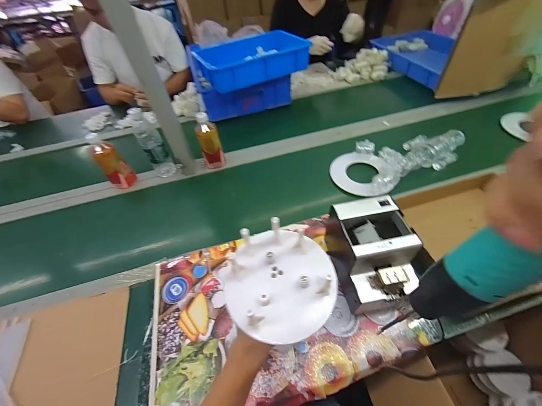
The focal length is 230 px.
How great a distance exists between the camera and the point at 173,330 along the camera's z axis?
48.1 cm

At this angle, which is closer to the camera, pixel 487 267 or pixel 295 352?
pixel 487 267

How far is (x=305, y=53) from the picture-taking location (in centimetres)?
89.3

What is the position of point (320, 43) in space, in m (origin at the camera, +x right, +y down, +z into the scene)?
(0.246, -0.793, 1.150)

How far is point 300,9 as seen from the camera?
1.27 metres

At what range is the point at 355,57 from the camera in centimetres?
119.1

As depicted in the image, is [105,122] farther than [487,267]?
Yes

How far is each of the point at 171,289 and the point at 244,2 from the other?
235.7cm

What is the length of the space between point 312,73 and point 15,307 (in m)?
1.39

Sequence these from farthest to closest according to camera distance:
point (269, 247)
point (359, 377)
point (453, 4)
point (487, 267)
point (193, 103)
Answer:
point (453, 4)
point (193, 103)
point (359, 377)
point (269, 247)
point (487, 267)

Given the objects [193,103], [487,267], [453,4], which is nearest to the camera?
[487,267]

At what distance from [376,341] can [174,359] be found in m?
0.39

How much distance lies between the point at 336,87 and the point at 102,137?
1.12 meters

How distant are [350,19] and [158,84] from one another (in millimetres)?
996

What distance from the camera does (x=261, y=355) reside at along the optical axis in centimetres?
25.5

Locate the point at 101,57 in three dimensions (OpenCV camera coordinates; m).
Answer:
(-0.863, -0.744, 1.183)

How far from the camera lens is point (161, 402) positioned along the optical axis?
0.40 metres

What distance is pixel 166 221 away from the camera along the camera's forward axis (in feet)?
3.07

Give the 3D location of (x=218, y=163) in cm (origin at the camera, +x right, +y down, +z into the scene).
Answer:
(-17.8, -13.6, 78.9)

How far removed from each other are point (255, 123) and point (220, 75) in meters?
0.43

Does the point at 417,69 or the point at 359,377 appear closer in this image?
the point at 359,377

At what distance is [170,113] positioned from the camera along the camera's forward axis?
2.236 feet

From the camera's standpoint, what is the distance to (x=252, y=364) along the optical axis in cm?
25.1
